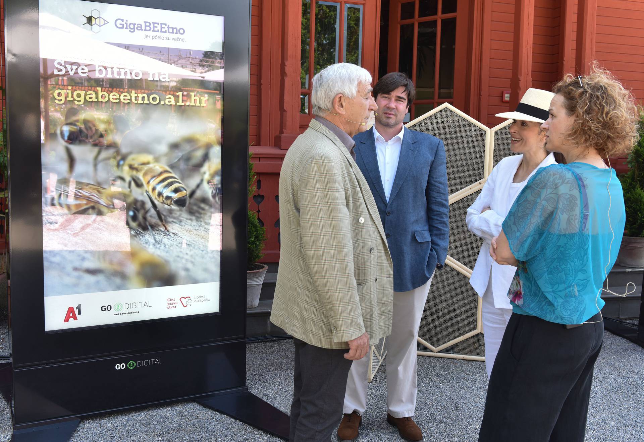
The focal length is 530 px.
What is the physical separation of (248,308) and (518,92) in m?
4.23

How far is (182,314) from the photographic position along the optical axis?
313 cm

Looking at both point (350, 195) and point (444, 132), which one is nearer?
point (350, 195)

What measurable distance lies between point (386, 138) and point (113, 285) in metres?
1.74

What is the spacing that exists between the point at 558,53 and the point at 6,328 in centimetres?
673

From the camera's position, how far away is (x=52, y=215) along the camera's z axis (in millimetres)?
2760

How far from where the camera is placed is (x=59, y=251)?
280 cm

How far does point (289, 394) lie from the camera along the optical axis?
3443 millimetres

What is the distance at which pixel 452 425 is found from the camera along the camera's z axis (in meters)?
3.12

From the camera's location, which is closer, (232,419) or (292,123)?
(232,419)

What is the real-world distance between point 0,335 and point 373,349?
117 inches

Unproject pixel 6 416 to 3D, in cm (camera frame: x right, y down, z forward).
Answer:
(-180, 111, 300)

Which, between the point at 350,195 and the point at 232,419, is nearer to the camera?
the point at 350,195

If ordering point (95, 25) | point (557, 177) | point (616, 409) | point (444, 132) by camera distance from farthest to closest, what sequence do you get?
point (444, 132) > point (616, 409) > point (95, 25) > point (557, 177)

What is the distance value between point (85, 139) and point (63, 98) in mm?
228

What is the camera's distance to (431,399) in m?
3.46

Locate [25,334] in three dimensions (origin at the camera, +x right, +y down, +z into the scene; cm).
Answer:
(-154, 59, 275)

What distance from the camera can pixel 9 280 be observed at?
271 centimetres

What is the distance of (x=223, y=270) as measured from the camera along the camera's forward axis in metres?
3.20

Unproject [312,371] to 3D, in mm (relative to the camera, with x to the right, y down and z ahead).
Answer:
(-36, 583, 2043)

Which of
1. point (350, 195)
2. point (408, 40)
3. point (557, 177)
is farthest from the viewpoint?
point (408, 40)

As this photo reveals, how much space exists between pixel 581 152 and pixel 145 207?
2.23 m

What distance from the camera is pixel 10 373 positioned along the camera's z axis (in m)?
3.53
